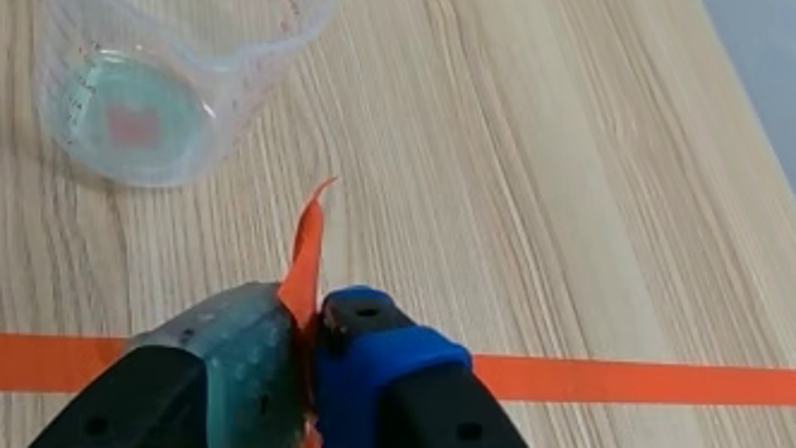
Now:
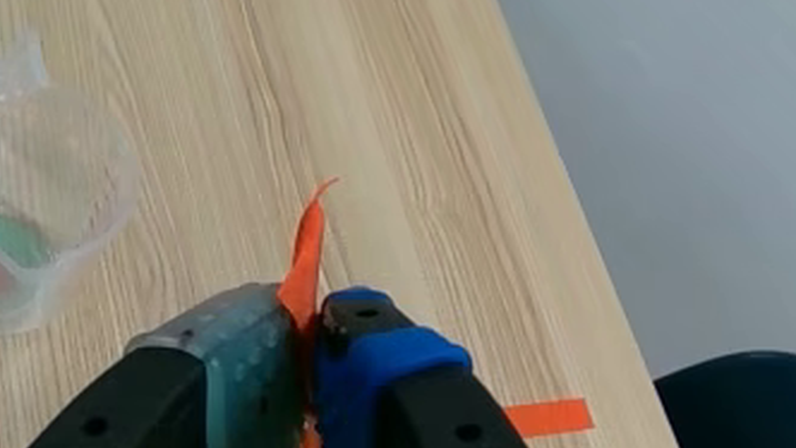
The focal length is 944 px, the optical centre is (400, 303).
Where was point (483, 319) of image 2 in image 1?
[685, 265]
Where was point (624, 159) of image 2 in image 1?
hidden
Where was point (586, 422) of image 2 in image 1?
out of view
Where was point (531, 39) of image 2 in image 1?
hidden
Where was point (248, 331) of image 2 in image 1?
on the gripper
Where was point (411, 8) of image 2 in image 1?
out of view
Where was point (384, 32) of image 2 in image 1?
out of view
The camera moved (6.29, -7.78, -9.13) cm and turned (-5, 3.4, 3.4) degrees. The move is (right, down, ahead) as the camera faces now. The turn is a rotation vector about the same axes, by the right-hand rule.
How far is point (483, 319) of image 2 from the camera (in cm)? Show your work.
In image 1: (685, 265)
Lens distortion: small
With the camera's turn undone = (685, 265) rotated by (5, -3.4, -3.4) degrees = (622, 168)
Parallax in y = 168 - 319 = -151 px
Pixels from centre = 168 - 303 = -135 px
Depth = (focal length * move down - pixels from centre * move ahead) / parallax = (944 * (-7.78) - (-135) * (-9.13)) / (-151) = (-7344.32 - 1232.55) / (-151) = -8576.87 / (-151) = 56.8 cm
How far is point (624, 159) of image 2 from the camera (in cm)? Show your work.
In image 1: hidden, so can't triangulate
Depth: about 110.7 cm
